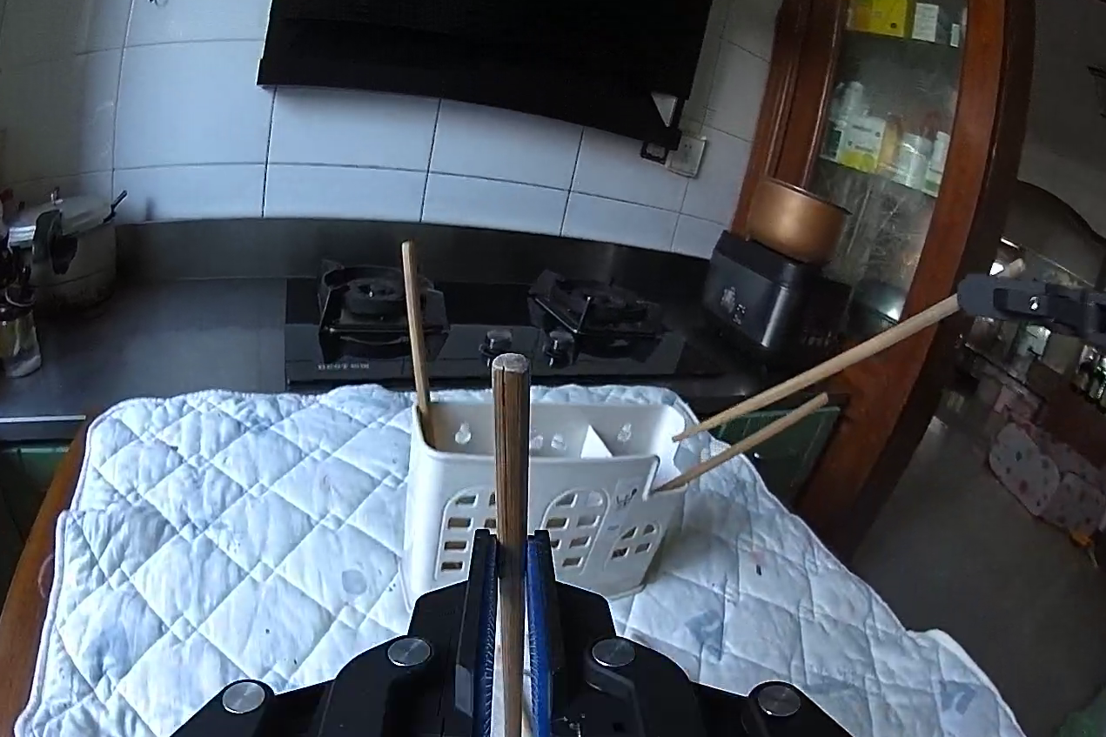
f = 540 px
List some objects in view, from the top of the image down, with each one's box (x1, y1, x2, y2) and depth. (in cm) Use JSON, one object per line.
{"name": "copper pot", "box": [744, 178, 848, 265], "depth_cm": 92.0}
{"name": "black kitchen appliance", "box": [702, 231, 850, 366], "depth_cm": 96.1}
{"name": "black kitchen appliance", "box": [317, 262, 448, 359], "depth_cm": 80.7}
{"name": "black gas stove", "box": [285, 264, 725, 390], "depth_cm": 78.2}
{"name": "white plastic utensil holder", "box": [404, 401, 694, 598], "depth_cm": 31.4}

